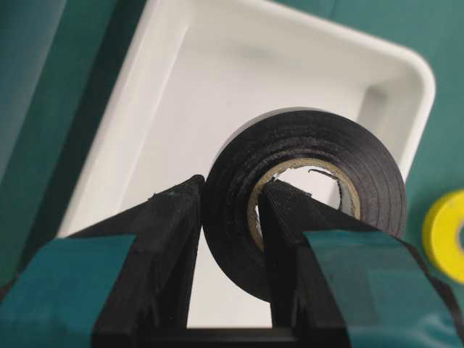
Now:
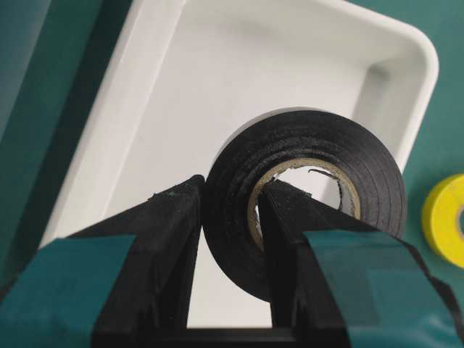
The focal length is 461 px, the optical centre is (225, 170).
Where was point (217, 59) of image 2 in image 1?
[220, 84]
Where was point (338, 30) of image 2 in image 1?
[336, 55]
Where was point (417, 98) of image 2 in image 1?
[414, 119]
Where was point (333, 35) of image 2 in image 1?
[331, 59]
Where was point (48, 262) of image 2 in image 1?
on the gripper
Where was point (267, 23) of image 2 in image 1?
[267, 48]
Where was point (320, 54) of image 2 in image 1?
[319, 76]
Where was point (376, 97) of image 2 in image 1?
[375, 117]
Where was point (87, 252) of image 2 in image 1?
on the gripper
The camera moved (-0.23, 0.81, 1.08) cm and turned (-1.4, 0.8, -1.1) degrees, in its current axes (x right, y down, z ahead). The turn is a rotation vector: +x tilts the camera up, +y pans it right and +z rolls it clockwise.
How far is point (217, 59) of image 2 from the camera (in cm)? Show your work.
In image 1: (220, 84)
Lens distortion: small
Corrected for the turn = (220, 84) rotated by (1.4, -0.8, 1.1) degrees = (215, 72)
Shift in y = 72 - 59 = 13 px
Pixels from centre = 72 - 170 = -98 px
Depth = (focal length × move down - pixels from centre × move ahead) / shift = (461 × 0.81 - (-98) × 1.08) / 13 = (373.41 - (-105.84)) / 13 = 479.25 / 13 = 36.9 cm
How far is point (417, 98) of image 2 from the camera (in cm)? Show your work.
In image 1: (414, 119)
Lens distortion: small
Corrected for the turn = (414, 119) rotated by (1.4, -0.8, 1.1) degrees = (408, 111)
Shift in y = 111 - 98 = 13 px
Pixels from centre = 111 - 170 = -59 px
Depth = (focal length × move down - pixels from centre × move ahead) / shift = (461 × 0.81 - (-59) × 1.08) / 13 = (373.41 - (-63.72)) / 13 = 437.13 / 13 = 33.6 cm
